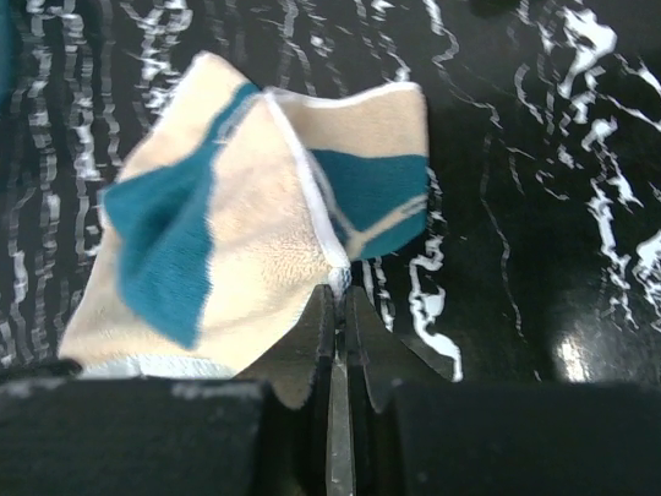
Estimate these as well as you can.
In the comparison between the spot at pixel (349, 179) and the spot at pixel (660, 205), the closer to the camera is the spot at pixel (660, 205).
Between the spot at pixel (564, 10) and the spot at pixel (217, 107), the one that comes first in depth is the spot at pixel (564, 10).
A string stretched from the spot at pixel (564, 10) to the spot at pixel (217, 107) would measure 27.0 centimetres.
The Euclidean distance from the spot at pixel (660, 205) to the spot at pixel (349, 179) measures 19.0 centimetres.
